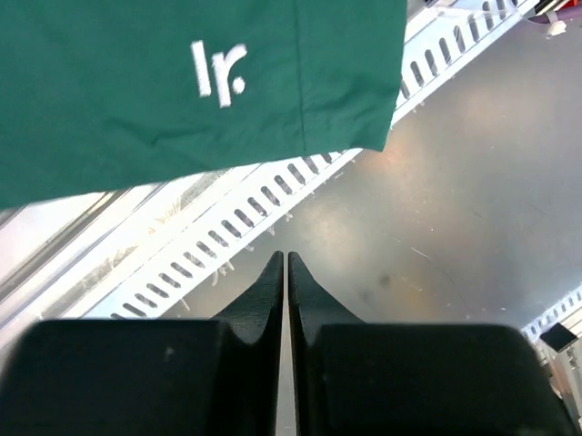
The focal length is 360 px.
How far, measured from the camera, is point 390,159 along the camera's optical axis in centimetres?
24.8

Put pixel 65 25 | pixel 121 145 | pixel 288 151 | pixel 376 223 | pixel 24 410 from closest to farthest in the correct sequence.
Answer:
pixel 24 410 < pixel 65 25 < pixel 121 145 < pixel 288 151 < pixel 376 223

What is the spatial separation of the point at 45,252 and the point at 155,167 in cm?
8.3

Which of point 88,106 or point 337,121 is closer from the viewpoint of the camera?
point 88,106

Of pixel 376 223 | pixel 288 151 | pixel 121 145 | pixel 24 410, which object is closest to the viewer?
pixel 24 410

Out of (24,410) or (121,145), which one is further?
(121,145)

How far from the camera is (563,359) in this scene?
414 millimetres

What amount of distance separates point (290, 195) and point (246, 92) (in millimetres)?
73

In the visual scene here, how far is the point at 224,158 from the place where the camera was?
210mm

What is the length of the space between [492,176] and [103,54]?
0.280 meters

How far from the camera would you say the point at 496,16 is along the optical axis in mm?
221

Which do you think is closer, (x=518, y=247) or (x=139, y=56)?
(x=139, y=56)

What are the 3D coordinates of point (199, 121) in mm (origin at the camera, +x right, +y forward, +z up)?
(-51, 196, 54)

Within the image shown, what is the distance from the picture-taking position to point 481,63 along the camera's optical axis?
234mm

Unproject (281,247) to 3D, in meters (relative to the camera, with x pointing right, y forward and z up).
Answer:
(-0.007, 0.255, -0.020)

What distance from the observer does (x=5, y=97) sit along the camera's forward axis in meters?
0.165

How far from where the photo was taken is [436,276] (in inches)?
12.55

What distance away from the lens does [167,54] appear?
0.176m

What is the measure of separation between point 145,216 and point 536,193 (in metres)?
0.319

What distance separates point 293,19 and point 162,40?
66mm

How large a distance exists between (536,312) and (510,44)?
0.311 meters

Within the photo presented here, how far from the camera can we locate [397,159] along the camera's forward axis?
0.250m

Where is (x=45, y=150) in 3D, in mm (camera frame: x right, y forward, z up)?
(-126, 180, 36)
